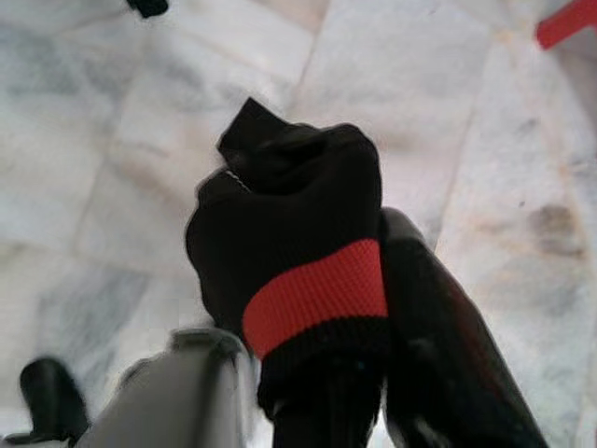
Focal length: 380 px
The real-world distance between the spot at pixel x=32, y=399 and the spot at pixel x=119, y=89 is approximately 19.1in.
Between the spot at pixel x=32, y=399 and the spot at pixel x=555, y=333, the one lying at greater depth is the spot at pixel x=555, y=333.
The spot at pixel x=315, y=84 and the spot at pixel x=151, y=241 are 15.1in apart.
The distance between the lens and the spot at pixel x=151, y=241 is 23.4in.
The distance separating the spot at pixel x=60, y=271 and the spot at pixel x=555, y=333 is roughly 33.3in.
The range from the camera to the spot at pixel x=119, y=89 is 24.3in.
In the depth comparison of the spot at pixel x=315, y=84 and the spot at pixel x=60, y=271, the closer one is the spot at pixel x=60, y=271.
